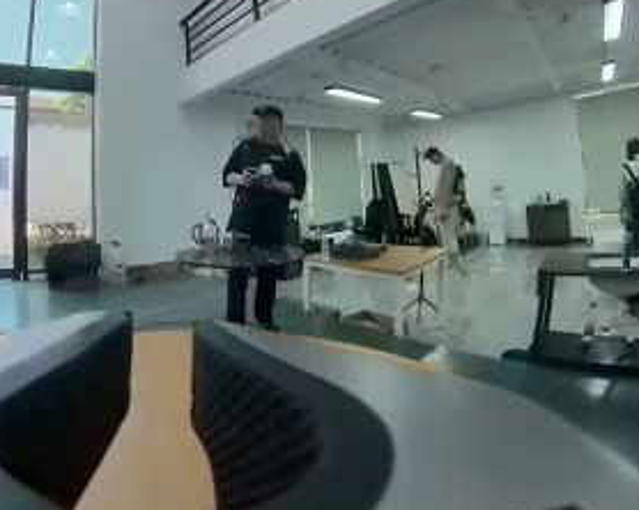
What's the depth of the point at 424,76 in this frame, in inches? 155.6 inches
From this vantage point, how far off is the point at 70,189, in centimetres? 294.1 centimetres
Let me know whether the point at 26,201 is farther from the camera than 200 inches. No
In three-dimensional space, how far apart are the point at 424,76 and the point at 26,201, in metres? 4.702 metres
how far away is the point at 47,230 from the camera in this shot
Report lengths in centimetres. 283.1 centimetres
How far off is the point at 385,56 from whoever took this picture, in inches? 126.0 inches
